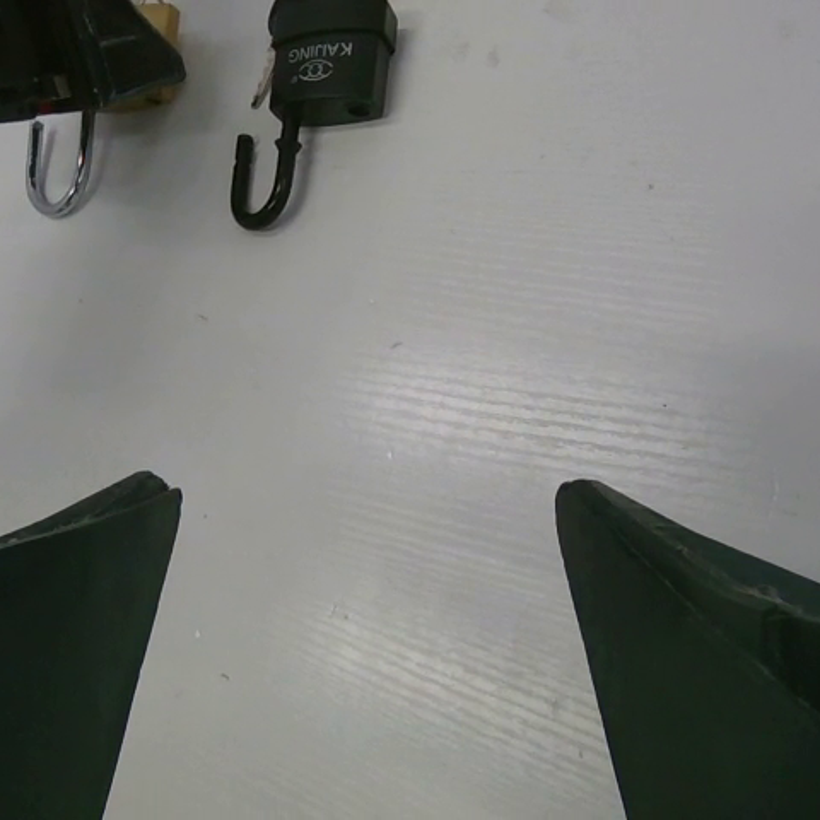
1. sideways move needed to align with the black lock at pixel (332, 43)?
17 millimeters to the left
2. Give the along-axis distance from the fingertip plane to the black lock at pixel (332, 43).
~233 millimeters
